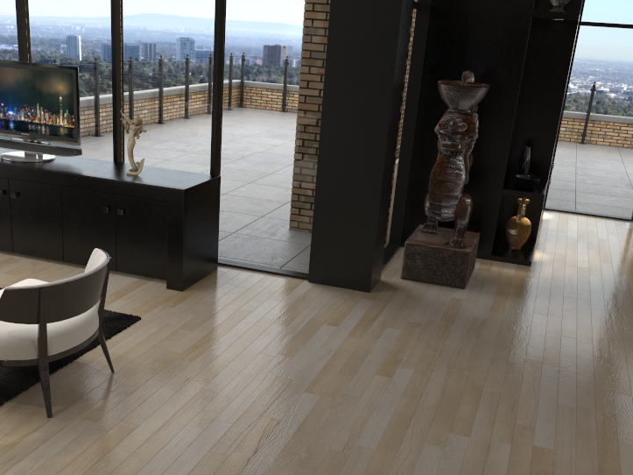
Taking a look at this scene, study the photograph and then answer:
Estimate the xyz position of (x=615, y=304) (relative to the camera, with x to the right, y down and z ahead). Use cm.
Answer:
(229, 52, 602)

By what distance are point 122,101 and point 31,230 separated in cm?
124

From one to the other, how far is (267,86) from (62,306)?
278 centimetres

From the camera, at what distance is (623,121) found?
8.87 meters

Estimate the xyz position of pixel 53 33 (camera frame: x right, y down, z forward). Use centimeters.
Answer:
(-208, -160, 625)

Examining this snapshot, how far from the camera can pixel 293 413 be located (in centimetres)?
388

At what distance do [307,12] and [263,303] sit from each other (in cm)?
205

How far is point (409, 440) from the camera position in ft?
12.2

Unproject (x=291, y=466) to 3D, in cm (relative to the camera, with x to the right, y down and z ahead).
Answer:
(-11, 102, 338)

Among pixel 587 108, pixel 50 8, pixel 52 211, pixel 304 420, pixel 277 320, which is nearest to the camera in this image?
pixel 304 420

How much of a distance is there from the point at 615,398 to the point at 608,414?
9.2 inches

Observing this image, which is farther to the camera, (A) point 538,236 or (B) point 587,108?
(B) point 587,108

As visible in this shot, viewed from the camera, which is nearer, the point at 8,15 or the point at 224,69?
the point at 224,69

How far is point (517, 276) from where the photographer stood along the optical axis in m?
6.55

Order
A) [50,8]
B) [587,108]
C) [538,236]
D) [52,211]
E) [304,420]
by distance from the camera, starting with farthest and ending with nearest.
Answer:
[587,108] → [538,236] → [50,8] → [52,211] → [304,420]

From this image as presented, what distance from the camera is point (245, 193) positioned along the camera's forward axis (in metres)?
6.07

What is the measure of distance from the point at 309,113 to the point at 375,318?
5.21ft

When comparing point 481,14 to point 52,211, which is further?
point 481,14

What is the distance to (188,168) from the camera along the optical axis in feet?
20.2

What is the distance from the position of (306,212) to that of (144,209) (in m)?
1.23

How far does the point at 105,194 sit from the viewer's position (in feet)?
18.5

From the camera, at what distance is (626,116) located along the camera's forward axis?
8.85 meters

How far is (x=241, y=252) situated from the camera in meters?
6.19
